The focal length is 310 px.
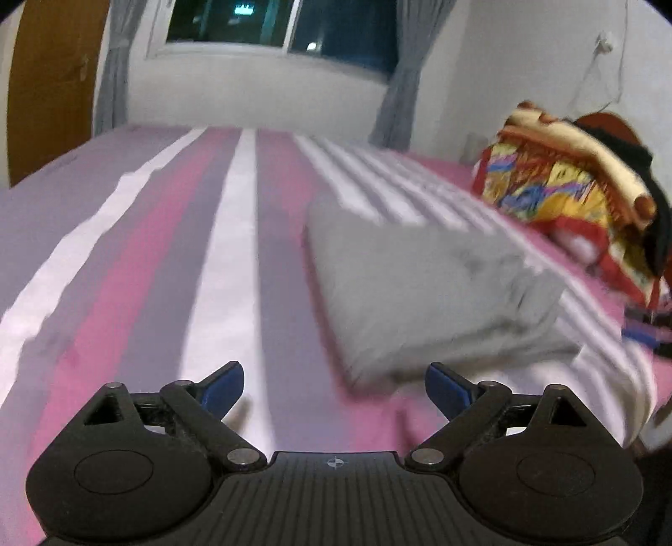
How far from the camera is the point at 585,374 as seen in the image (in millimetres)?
277

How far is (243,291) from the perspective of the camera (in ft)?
0.912

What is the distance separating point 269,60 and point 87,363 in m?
2.025

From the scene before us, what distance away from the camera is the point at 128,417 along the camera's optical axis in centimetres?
6.6

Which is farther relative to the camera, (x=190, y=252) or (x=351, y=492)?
(x=190, y=252)

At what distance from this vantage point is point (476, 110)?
5.519 ft

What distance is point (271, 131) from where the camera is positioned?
1182 millimetres

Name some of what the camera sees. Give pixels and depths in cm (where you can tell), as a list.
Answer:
- window [276, 25]
- grey pants [424, 286]
- wooden door [50, 84]
- striped bed sheet [235, 251]: 33.3 cm

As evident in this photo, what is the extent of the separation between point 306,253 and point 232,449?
0.306 meters

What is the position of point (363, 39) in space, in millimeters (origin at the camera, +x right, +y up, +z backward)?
(172, 1711, -1603)

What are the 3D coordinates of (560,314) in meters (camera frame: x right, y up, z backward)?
(0.337, -0.033, -0.391)

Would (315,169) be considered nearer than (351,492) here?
No

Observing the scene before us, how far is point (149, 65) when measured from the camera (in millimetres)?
1247

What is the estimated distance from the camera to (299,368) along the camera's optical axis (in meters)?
0.219

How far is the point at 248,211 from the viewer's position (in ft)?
1.407

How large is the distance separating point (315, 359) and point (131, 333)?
147 millimetres

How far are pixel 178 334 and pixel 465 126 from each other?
2.217m

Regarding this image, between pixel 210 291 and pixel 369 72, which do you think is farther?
pixel 369 72
